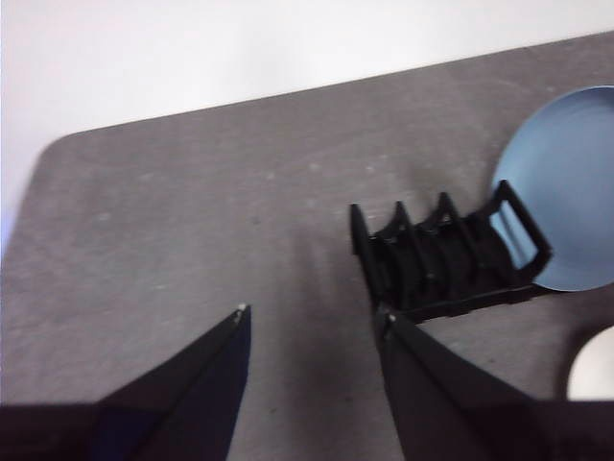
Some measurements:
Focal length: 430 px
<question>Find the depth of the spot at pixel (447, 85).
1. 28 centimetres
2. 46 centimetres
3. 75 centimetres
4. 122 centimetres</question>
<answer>3</answer>
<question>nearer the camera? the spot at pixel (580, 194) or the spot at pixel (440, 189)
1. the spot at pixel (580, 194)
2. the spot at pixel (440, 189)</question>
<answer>1</answer>
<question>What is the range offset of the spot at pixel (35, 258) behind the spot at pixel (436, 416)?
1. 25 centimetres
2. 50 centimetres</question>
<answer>2</answer>
